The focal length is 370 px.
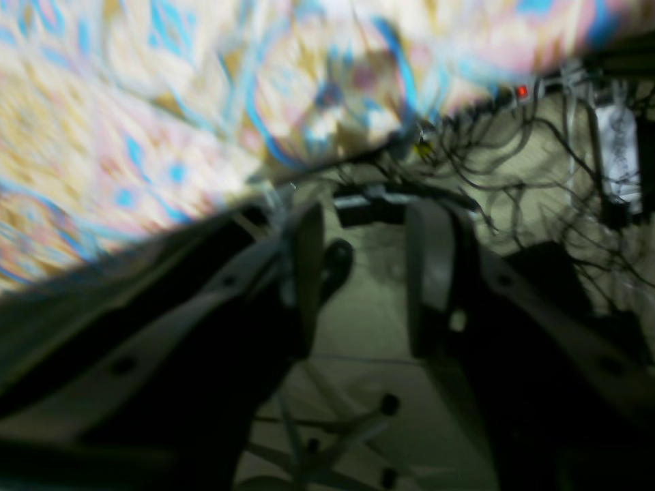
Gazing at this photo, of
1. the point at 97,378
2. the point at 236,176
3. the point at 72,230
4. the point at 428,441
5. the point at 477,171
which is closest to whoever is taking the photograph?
the point at 97,378

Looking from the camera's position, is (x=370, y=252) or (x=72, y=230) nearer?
(x=72, y=230)

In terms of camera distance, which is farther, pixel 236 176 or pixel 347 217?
pixel 347 217

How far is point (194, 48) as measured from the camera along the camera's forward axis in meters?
0.207

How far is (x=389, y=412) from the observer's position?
1342mm

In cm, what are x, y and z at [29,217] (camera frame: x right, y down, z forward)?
(-20.7, -1.9, 28.9)

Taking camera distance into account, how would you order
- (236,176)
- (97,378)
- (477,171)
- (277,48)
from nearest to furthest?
(97,378) < (277,48) < (236,176) < (477,171)

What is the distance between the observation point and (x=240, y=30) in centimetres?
19.7

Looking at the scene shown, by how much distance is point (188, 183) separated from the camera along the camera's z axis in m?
0.239

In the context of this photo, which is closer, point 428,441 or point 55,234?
point 55,234

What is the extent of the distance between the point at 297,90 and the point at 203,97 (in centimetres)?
5.5

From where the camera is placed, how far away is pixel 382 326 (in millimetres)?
1189

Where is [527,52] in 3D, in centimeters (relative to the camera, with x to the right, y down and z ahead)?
(9.0, -8.8, 15.7)

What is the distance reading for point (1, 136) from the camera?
0.875 ft

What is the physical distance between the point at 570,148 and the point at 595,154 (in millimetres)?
59

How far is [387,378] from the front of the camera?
4.207 ft

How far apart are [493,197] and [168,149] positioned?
836mm

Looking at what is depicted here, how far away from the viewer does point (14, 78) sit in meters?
0.246

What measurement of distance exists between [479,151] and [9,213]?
2.743 ft

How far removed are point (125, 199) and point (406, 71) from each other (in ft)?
0.635

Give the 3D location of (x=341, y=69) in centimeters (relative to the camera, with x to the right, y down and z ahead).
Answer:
(0.8, -8.8, 18.7)

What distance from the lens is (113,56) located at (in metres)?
0.223

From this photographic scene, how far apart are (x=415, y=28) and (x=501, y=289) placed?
144 millimetres
